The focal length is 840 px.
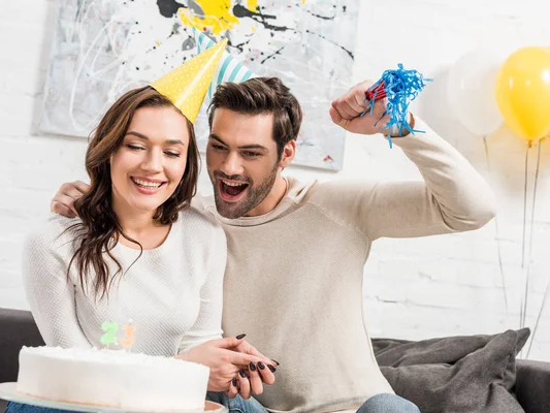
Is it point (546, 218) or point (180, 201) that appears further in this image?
point (546, 218)

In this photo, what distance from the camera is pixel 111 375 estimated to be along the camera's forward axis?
4.41ft

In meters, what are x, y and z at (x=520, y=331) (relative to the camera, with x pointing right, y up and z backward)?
(0.74, -0.38, -2.52)

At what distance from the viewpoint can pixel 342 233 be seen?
215cm

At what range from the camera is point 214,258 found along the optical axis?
6.67ft

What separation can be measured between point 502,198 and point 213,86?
1.50 metres

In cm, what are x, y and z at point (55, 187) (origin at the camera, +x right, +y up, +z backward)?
(-84, 7, -320)

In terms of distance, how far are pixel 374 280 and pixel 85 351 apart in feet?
6.55

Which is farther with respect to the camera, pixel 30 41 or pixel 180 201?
pixel 30 41

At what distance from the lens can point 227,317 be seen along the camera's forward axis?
209 cm

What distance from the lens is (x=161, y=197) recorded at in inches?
75.7

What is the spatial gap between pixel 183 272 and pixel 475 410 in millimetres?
963

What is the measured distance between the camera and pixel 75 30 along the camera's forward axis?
10.4ft

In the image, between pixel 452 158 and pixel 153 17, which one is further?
pixel 153 17

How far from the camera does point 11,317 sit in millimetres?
2723

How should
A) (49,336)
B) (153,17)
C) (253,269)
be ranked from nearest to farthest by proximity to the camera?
(49,336)
(253,269)
(153,17)

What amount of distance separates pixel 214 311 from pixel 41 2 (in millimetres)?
1746

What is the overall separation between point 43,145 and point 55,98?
0.18m

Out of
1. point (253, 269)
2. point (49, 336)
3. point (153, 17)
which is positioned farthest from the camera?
point (153, 17)

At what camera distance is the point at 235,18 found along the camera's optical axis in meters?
3.23

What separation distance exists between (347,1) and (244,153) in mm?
1380

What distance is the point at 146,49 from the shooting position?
3.19 metres

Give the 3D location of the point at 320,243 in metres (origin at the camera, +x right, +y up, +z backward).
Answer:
(0.12, -0.09, -2.13)
